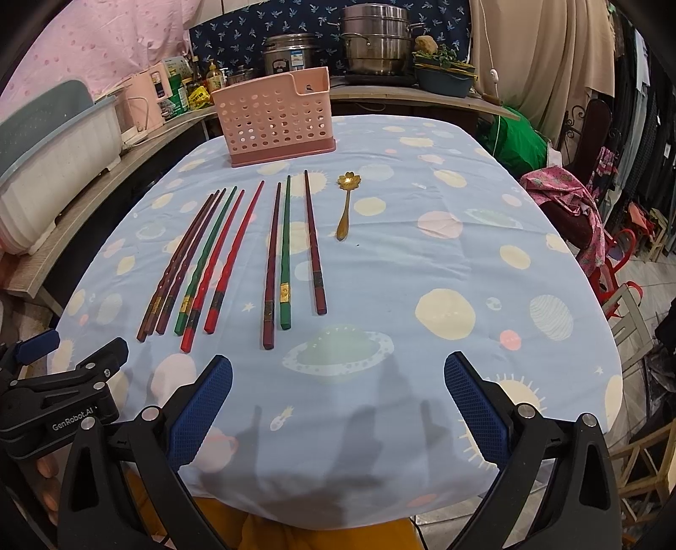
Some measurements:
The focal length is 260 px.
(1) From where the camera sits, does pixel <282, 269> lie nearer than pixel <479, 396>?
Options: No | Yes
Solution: No
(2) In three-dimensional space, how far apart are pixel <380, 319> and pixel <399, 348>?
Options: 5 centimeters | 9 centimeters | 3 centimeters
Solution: 3 centimeters
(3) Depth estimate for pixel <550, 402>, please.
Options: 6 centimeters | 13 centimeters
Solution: 13 centimeters
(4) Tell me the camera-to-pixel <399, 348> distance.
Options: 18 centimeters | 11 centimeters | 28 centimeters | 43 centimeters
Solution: 18 centimeters
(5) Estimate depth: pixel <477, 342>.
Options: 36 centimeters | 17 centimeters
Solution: 17 centimeters
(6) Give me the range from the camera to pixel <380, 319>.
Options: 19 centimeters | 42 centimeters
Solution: 19 centimeters
